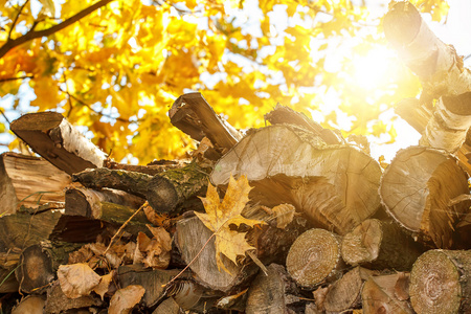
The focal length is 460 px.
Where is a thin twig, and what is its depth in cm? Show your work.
Location: (124, 227)
Edges: (103, 254), (146, 202)
Size in the image = √((146 - 103)² + (254 - 202)²) = 67 px
Real size ≈ 13.0 cm
Distance = focal length · real size / size in the image = 460 · 13.0 / 67 = 89.3 cm
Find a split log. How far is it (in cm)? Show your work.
Location: (305, 175)
Edges: (229, 152), (378, 198)
Size in the image = √((378 - 229)² + (198 - 152)²) = 156 px
Real size ≈ 23.4 cm
Distance = focal length · real size / size in the image = 460 · 23.4 / 156 = 69.0 cm
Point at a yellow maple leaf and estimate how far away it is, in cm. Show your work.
Location: (228, 218)
Edges: (227, 271), (231, 176)
Size in the image = √((231 - 227)² + (271 - 176)²) = 95 px
Real size ≈ 14.2 cm
Distance = focal length · real size / size in the image = 460 · 14.2 / 95 = 68.8 cm
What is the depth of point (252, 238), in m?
0.708
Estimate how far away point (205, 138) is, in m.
0.883
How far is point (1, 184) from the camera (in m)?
1.123
